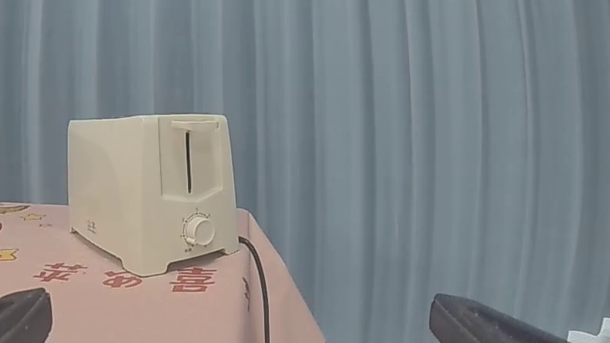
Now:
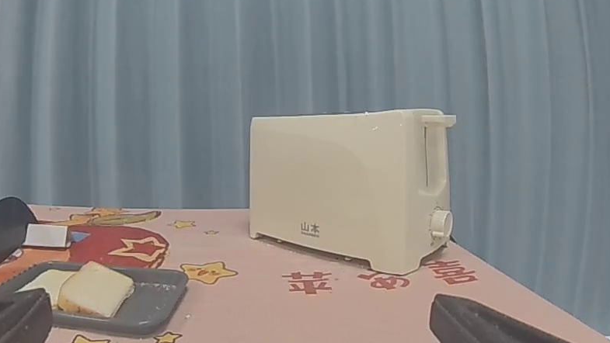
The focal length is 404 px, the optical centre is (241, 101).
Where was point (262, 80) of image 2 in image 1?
[177, 84]
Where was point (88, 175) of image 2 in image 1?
[15, 174]
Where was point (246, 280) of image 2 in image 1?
[14, 265]
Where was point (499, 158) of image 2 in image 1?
[424, 163]
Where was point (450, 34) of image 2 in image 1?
[372, 36]
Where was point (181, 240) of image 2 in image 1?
[12, 230]
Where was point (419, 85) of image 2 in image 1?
[337, 90]
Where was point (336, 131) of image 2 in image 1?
[103, 135]
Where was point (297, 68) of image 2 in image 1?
[210, 72]
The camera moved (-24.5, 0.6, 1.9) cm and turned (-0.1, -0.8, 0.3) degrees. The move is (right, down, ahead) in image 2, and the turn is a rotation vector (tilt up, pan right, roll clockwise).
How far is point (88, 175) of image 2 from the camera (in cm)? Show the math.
Match in image 1: (15, 174)
Lens distortion: too large to triangulate
Depth ~ 125.5 cm
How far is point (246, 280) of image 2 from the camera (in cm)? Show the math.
Match in image 1: (14, 265)
Lens distortion: too large to triangulate
Depth ~ 37.1 cm
